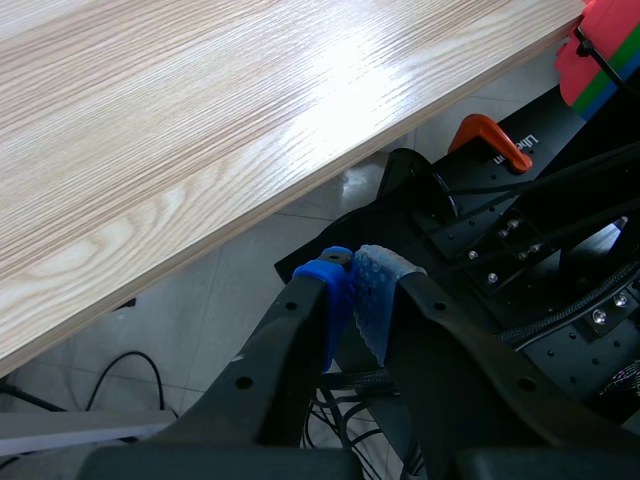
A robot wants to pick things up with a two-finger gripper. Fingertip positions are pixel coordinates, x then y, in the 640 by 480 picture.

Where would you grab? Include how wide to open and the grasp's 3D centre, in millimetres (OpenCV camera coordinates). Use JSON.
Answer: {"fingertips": [[482, 156], [508, 128]], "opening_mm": 55, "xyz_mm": [211, -130, 480]}

